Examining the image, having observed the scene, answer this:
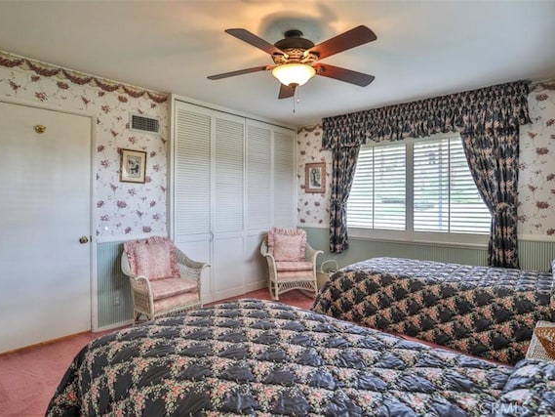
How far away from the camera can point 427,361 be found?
4.74 ft

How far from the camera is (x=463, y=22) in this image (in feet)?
7.68

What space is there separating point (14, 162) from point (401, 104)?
4220 millimetres

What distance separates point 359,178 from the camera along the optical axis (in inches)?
191

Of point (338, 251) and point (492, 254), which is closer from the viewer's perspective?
point (492, 254)

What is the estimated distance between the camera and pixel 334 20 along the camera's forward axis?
90.5 inches

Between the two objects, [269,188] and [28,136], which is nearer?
[28,136]

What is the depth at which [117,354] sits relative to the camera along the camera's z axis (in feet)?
4.93

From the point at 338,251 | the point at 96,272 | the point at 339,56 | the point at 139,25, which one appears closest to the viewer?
the point at 139,25

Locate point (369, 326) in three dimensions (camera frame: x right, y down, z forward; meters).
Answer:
(0.77, 0.99, 2.85)

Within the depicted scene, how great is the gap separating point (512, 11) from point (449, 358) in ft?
7.18

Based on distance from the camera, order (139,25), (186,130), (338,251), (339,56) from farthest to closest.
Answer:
(338,251), (186,130), (339,56), (139,25)

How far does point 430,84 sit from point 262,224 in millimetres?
2835

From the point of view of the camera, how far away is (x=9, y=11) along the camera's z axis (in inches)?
86.6

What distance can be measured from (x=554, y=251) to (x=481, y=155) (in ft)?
3.96

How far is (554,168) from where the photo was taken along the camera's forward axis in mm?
3474

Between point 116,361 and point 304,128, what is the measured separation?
4.59 m

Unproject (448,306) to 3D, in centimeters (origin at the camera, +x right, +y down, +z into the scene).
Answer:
(129, 74, 256)

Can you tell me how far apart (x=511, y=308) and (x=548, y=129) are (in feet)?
7.27

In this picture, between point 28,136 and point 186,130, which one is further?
point 186,130

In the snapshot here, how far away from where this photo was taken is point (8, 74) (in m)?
2.86

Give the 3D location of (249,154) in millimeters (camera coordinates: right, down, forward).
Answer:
(-408, -773, 4855)

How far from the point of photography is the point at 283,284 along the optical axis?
4.55 metres
